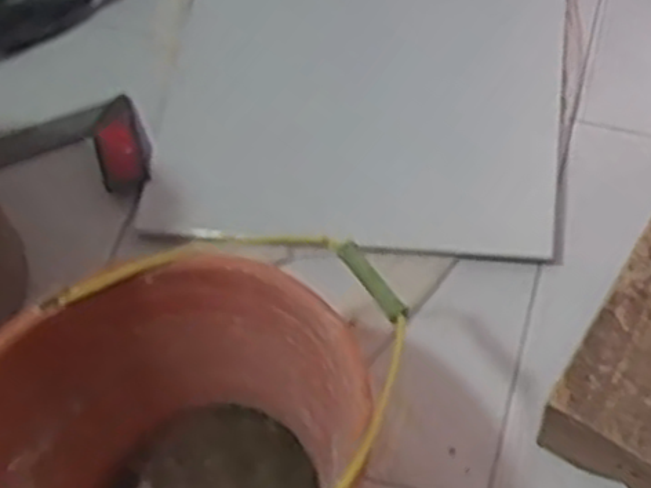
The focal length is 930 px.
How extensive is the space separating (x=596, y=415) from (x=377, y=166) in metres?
0.43

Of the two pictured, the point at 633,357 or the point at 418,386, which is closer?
the point at 633,357

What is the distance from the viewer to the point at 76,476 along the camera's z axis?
2.670 feet

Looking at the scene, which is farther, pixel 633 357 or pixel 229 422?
pixel 229 422

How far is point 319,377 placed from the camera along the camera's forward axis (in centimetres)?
72.8

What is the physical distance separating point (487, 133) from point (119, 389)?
0.50 m

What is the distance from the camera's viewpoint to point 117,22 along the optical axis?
3.518 feet

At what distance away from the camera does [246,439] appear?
0.85 meters

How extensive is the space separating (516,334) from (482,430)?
0.10m

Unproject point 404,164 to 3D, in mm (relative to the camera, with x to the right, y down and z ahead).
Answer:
(89, -88, 1036)

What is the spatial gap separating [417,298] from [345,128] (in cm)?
23.6

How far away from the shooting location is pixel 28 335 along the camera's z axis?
27.73 inches

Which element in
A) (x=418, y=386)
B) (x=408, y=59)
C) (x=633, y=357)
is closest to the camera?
(x=633, y=357)

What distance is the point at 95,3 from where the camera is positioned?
3.544 feet

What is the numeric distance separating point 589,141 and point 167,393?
477mm

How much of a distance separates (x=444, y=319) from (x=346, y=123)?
267mm

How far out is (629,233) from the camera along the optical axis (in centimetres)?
90.0

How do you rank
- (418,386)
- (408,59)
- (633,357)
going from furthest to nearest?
(408,59)
(418,386)
(633,357)

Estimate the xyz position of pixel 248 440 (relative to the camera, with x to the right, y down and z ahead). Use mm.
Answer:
(-61, 170, 849)

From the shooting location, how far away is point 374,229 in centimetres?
102.2

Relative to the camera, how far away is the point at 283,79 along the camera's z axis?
1.03 m

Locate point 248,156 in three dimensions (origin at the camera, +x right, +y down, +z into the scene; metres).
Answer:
(-0.075, -0.091, 0.997)
